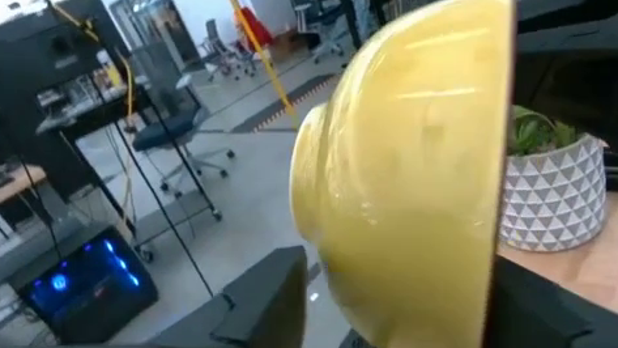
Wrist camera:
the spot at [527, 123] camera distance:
16.3 inches
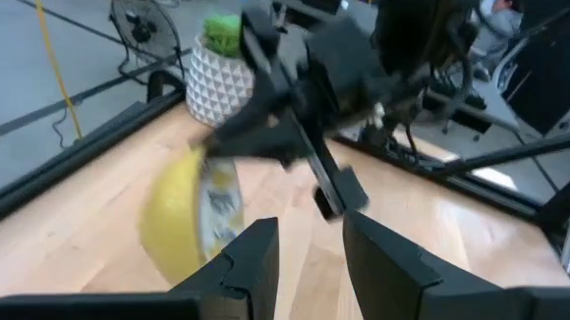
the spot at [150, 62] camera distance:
90.6 inches
